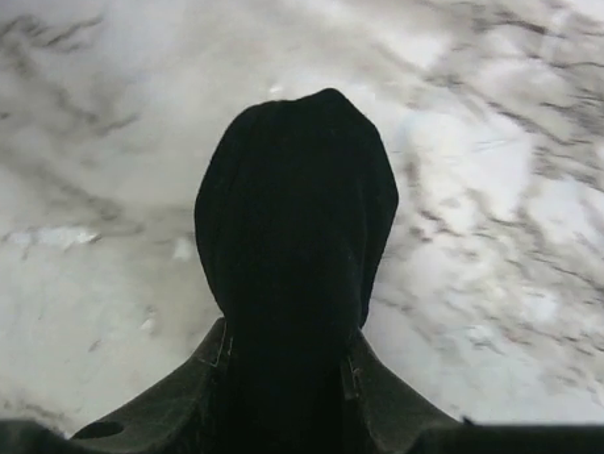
For this photo, is point (x=444, y=273) or point (x=312, y=416) closer to the camera? Point (x=312, y=416), by the look of it.
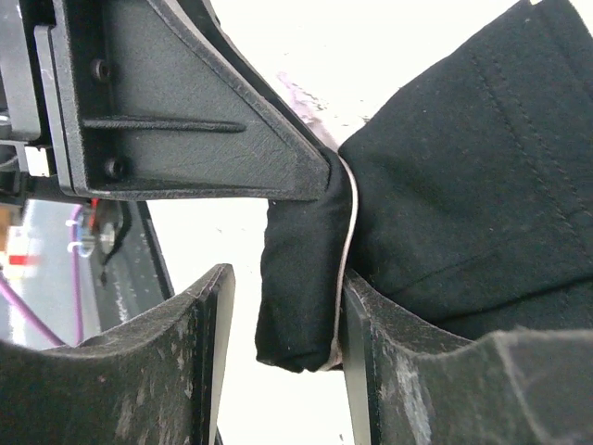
For this photo, is point (x=305, y=85) or point (x=263, y=195) closer to the camera? Point (x=263, y=195), by the look of it.
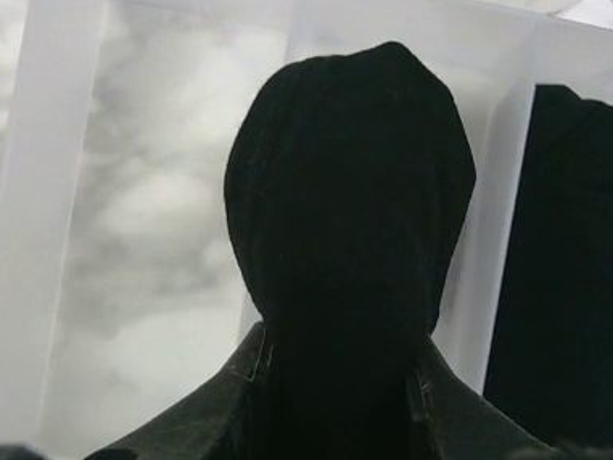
For this photo, is point (x=97, y=243) or point (x=538, y=142) closer to the camera? Point (x=538, y=142), by the look of it.
